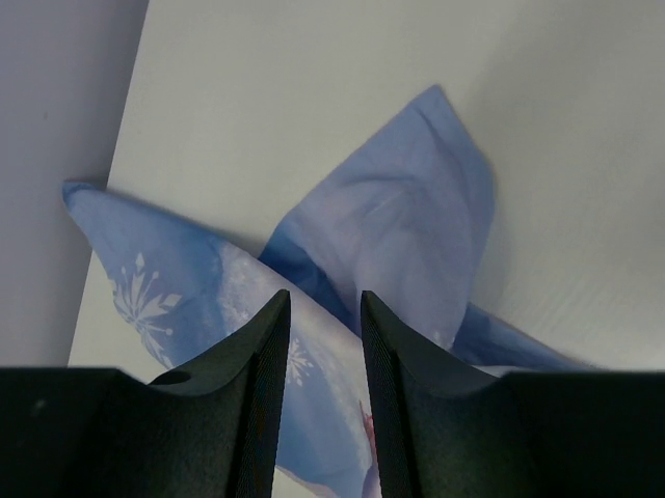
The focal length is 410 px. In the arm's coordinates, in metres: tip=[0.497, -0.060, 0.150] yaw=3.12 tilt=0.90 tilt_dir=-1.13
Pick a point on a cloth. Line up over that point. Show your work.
Cloth: at (393, 225)
Where the gripper would land: (409, 267)
Gap right in the picture ≈ -0.015 m
Gap up in the picture ≈ 0.025 m
Picture right, in the arm's axes = (cos(yaw), sin(yaw)) = (cos(3.12), sin(3.12)) = (-1.000, 0.022)
Picture up, in the arm's axes = (-sin(yaw), cos(yaw)) = (-0.022, -1.000)
Move = gap right × picture right + gap up × picture up = -0.015 × (-1.000, 0.022) + 0.025 × (-0.022, -1.000) = (0.014, -0.025) m
Goal = tip + move = (0.497, -0.060) + (0.014, -0.025) = (0.511, -0.085) m
Length of the move = √(0.014² + (-0.025)²) = 0.029 m
Lined up before moving (within 0.02 m)? 0.029 ≥ 0.02, so no
